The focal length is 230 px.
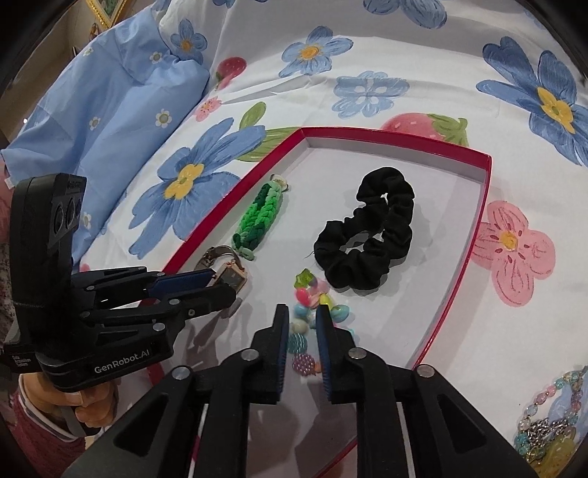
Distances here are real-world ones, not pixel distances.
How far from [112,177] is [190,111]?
260mm

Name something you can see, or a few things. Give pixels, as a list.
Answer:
- bead bracelet (316,305)

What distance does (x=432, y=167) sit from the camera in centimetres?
16.2

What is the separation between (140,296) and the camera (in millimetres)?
141

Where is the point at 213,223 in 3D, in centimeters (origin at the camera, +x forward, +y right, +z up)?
(21.7, -8.6, 2.9)

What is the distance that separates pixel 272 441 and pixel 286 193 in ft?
0.69

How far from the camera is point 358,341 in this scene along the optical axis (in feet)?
0.40

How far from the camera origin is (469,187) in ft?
0.45

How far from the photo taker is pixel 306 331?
13.5 cm

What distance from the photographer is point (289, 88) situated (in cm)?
30.9

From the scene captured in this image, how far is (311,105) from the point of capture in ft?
0.93

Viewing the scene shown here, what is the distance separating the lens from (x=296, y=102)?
0.30 metres

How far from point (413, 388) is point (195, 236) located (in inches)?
8.46

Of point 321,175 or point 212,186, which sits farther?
point 212,186

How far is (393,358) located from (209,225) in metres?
0.20

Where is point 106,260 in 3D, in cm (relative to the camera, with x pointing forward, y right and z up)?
(30.2, -35.1, -1.4)

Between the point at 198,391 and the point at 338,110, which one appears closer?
the point at 198,391

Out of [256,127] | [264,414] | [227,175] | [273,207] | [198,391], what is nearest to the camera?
[198,391]
